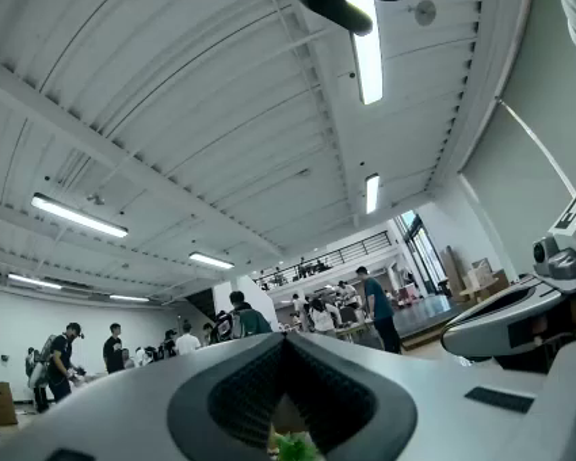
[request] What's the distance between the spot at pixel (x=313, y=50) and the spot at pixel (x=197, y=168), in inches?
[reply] I'd say 63.8 inches.
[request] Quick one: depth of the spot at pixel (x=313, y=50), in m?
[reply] The camera is 1.214 meters from the spot at pixel (x=313, y=50).
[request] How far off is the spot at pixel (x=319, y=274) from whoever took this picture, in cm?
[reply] 592.4 centimeters, roughly.
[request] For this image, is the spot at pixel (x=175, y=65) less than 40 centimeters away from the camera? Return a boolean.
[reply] False
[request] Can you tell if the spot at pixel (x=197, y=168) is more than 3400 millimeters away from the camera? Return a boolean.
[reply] False
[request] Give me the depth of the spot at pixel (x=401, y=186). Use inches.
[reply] 147.5 inches, roughly.
